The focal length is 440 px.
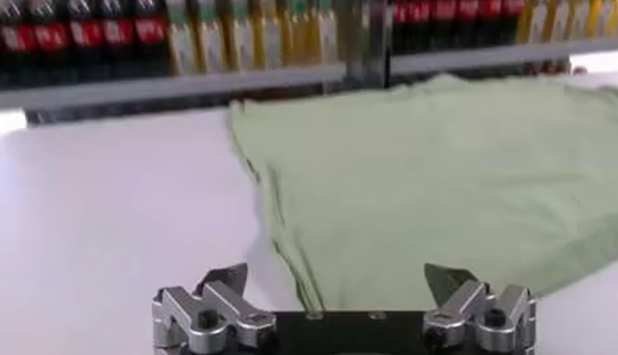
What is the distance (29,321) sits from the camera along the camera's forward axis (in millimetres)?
287

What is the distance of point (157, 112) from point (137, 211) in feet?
3.03

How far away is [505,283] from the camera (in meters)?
0.30

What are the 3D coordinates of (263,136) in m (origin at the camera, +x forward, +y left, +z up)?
(0.532, 0.056, 0.050)

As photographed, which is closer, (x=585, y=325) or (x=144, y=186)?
(x=585, y=325)

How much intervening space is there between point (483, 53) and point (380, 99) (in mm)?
718

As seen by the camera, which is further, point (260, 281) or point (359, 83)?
point (359, 83)

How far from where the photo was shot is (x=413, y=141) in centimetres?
51.6

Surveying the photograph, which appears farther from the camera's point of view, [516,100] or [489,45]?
[489,45]

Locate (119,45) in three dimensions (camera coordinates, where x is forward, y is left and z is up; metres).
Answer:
(0.994, 0.437, 0.304)

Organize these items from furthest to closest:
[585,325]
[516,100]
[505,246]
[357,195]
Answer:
[516,100] > [357,195] > [505,246] > [585,325]

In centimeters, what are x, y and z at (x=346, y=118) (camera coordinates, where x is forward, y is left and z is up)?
(57.7, -5.0, 7.9)

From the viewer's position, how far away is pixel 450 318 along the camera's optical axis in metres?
0.17

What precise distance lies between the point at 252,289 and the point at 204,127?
1.047 feet

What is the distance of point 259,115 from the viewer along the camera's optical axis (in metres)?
0.59

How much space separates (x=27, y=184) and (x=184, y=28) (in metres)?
0.66

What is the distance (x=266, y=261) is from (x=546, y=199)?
0.26m

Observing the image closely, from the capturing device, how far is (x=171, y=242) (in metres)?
0.36

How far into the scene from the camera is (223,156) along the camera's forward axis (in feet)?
1.64

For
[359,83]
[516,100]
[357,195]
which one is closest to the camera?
[357,195]

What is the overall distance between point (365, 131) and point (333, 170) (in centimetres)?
10.9

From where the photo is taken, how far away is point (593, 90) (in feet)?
2.12

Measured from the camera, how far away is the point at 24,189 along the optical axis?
44.4 centimetres
